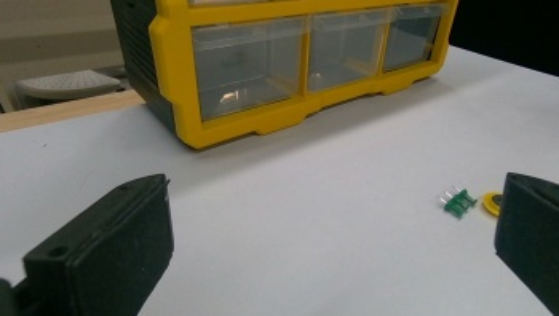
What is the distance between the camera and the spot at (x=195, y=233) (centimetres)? ~23.5cm
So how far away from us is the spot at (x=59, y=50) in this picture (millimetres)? ~1161mm
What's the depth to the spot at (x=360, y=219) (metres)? ~0.249m
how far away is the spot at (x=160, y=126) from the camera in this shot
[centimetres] ~35.6cm
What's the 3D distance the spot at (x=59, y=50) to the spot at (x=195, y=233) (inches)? ~47.3in
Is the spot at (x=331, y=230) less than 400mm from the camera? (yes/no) yes
